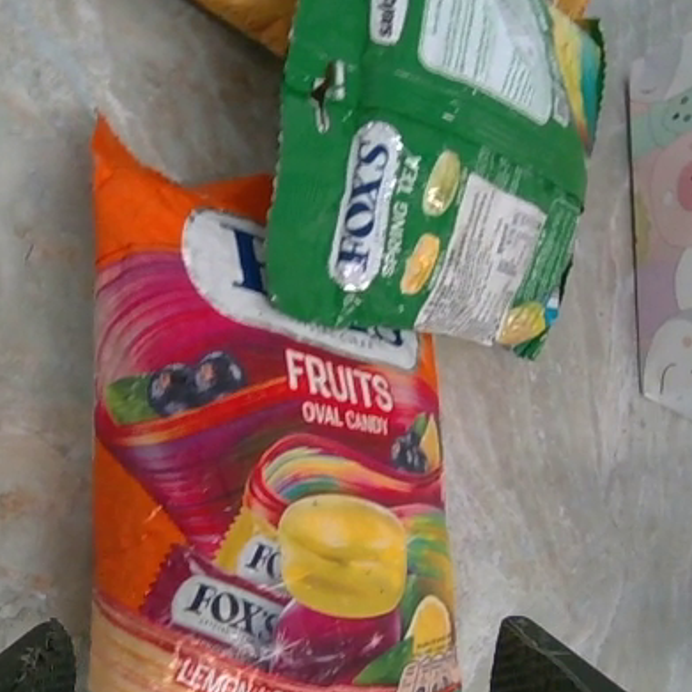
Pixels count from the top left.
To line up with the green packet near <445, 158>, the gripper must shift right.
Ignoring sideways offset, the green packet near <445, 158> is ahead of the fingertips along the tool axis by 13.8 centimeters.
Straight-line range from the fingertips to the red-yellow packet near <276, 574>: 6.4 centimeters.
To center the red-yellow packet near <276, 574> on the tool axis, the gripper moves 0.1 centimeters to the left and 3.2 centimeters down.
